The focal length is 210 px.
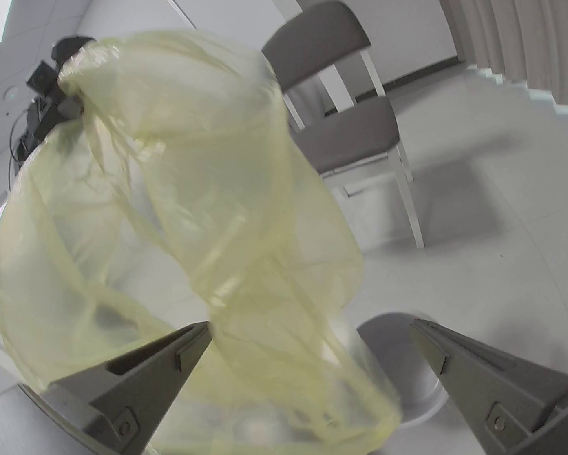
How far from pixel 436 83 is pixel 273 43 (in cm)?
154.7

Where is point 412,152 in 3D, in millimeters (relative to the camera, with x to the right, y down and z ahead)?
(674, -395, 951)

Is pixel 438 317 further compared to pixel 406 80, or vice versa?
pixel 406 80

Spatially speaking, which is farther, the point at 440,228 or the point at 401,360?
the point at 440,228

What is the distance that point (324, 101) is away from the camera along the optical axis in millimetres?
1733

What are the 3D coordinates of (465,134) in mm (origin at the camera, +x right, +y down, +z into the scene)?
(919, -476, 779)

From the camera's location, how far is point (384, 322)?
0.397 m

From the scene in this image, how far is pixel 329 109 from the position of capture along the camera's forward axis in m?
1.875

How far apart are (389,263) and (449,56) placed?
83.15 inches

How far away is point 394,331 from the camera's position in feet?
1.405

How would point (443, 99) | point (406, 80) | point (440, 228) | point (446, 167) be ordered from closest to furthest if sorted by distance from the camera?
1. point (440, 228)
2. point (446, 167)
3. point (443, 99)
4. point (406, 80)

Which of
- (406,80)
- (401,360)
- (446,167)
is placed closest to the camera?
(401,360)

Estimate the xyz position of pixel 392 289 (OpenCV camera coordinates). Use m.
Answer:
(0.354, 0.209, 0.626)

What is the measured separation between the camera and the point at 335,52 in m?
0.542

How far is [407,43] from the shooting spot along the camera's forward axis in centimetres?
127.4

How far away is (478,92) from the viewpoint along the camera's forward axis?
87.1cm

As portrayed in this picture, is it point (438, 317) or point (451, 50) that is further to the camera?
point (451, 50)

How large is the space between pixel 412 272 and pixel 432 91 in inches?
59.52

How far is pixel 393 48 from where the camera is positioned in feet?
4.422

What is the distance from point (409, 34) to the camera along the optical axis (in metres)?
1.206

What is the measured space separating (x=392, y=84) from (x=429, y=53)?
0.478 metres

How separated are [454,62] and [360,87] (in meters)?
0.974

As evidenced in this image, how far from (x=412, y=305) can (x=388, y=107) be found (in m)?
0.600
